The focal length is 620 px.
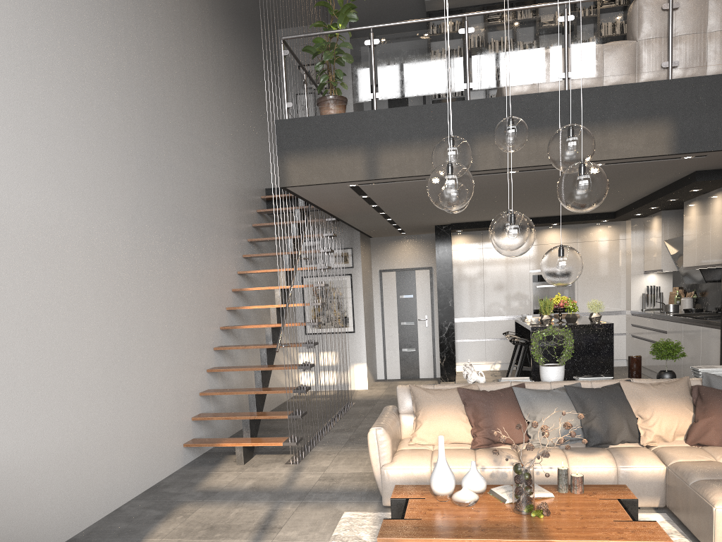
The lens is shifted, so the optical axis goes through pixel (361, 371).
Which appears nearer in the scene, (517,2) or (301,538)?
(301,538)

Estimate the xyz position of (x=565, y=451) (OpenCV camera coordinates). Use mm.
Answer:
(1518, 593, 4590)

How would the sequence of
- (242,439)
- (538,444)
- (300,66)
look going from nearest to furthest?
(538,444), (300,66), (242,439)

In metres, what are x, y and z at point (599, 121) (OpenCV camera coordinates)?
(2.02, -2.12, 5.22)

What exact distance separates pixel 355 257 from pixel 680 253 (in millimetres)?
4825

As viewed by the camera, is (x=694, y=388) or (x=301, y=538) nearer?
(x=301, y=538)

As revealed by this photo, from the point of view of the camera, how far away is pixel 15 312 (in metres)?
3.96

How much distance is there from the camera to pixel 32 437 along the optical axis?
4073 millimetres

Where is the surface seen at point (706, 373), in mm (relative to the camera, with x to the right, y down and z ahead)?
(2758, 17, 4921)

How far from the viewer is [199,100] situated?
6.90 metres

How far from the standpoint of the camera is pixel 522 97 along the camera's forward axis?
5.30m

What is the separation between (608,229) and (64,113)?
8.02m

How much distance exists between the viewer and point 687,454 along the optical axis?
4332mm

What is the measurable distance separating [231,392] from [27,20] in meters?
3.64

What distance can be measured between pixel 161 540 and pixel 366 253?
24.8 ft

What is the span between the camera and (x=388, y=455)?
4.66 m

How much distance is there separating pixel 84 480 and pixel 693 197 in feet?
23.6

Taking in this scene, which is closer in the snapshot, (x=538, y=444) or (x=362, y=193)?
(x=538, y=444)

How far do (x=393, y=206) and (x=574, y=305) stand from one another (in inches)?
95.8

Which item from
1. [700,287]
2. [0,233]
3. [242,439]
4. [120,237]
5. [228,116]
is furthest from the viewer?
[700,287]

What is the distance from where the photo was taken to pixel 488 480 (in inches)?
176

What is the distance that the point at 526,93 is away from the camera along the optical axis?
5.39m

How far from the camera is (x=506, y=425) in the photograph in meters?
4.84
